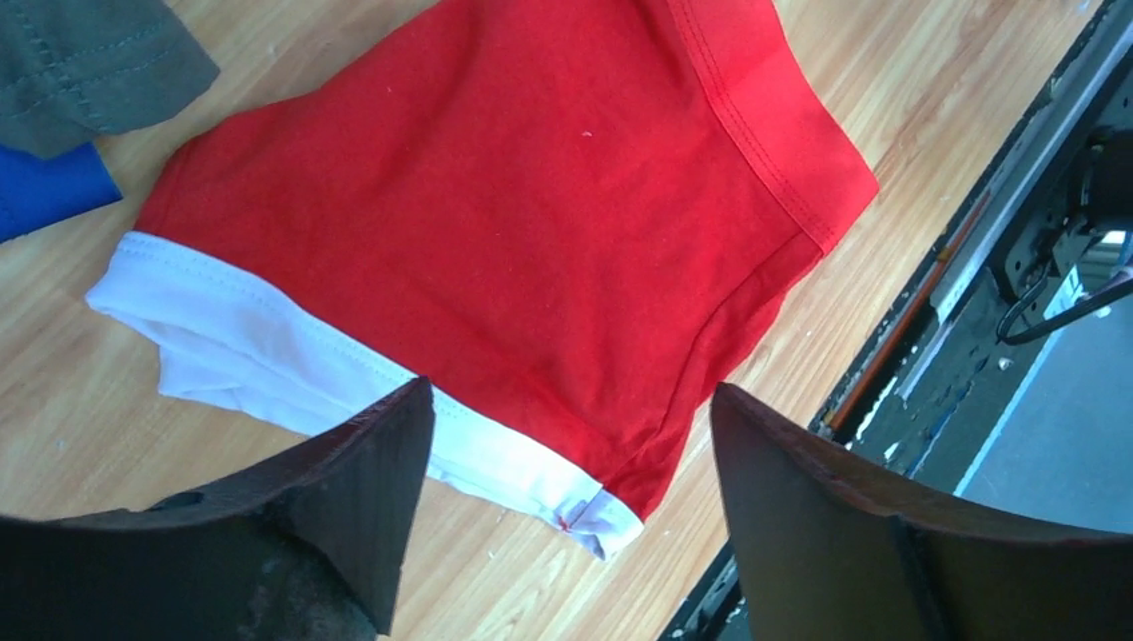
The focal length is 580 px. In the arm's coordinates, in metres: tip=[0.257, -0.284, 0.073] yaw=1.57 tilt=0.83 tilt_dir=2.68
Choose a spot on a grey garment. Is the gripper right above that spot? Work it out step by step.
Grey garment: at (107, 67)
Where the gripper would land: (504, 353)
Gap right in the image ≈ -0.095 m
Gap up in the image ≈ 0.074 m
Image right, in the arm's axes = (cos(yaw), sin(yaw)) = (cos(1.57), sin(1.57)) = (0.001, 1.000)
Image up, in the arm's axes = (-sin(yaw), cos(yaw)) = (-1.000, 0.001)
Move = gap right · image right + gap up · image up = -0.095 · (0.001, 1.000) + 0.074 · (-1.000, 0.001) = (-0.074, -0.095) m
Goal = tip + move = (0.257, -0.284) + (-0.074, -0.095) = (0.183, -0.379) m
Length of the move = √((-0.074)² + (-0.095)²) = 0.120 m
Lined up (within 0.02 m)? 0.120 ≥ 0.02, so no
